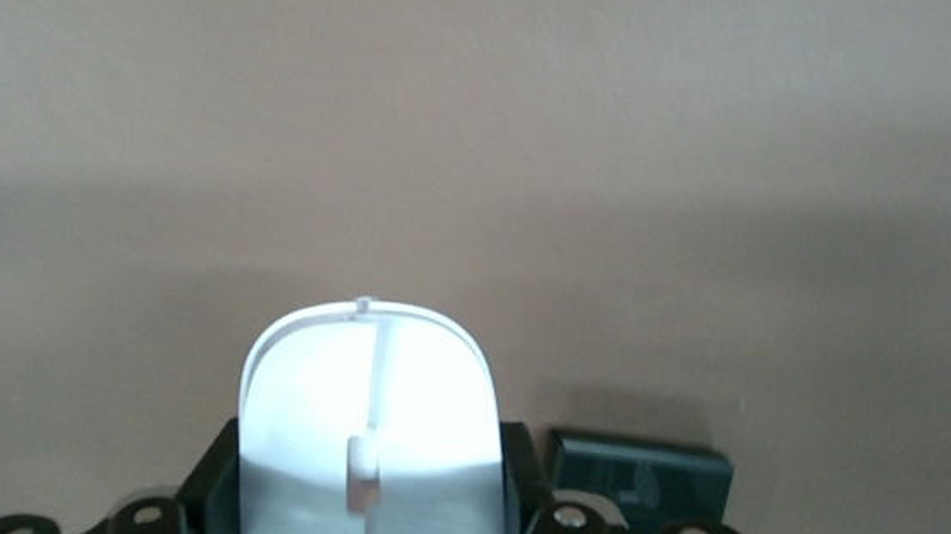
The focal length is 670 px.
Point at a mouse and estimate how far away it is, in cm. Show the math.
Position in the image: (372, 521)
Edges: (241, 464), (500, 464)
Span in pixels = 500 - 241 = 259 px
Real span ≈ 5.2 cm
Distance from the camera = focal length × real span / span in pixels = 670 × 5.2 / 259 = 13.5 cm
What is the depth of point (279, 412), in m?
0.133
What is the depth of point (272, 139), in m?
0.251
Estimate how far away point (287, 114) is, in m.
0.250
